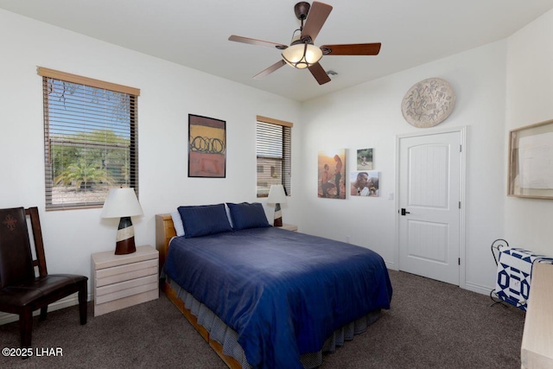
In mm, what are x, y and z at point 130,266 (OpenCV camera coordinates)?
(-1536, 866, 2742)

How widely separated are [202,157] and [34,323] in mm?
2498

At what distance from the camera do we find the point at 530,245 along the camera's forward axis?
2629 mm

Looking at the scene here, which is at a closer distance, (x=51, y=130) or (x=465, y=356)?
(x=465, y=356)

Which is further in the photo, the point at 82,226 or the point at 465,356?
the point at 82,226

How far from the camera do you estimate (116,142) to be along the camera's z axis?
3.16m

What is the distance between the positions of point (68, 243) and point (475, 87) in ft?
16.4

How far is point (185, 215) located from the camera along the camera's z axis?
3.20 m

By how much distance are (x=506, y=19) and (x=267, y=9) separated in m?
2.36

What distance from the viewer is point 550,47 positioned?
241cm

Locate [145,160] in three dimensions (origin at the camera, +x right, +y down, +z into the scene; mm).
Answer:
(-1670, -309, 3316)

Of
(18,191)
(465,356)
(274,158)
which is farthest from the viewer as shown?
(274,158)

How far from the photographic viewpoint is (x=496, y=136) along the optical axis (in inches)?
118

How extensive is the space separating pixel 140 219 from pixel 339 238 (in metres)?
3.14

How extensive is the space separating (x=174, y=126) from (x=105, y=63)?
3.29 ft

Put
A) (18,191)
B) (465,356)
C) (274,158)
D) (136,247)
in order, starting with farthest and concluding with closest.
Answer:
(274,158)
(136,247)
(18,191)
(465,356)

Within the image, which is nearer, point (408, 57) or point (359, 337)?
point (359, 337)

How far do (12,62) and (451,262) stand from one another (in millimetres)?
5357

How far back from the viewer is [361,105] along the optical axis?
4242mm

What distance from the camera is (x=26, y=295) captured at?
78.3 inches

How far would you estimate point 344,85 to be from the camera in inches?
169

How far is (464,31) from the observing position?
109 inches

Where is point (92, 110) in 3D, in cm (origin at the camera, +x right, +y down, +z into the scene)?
(-211, -85, 299)
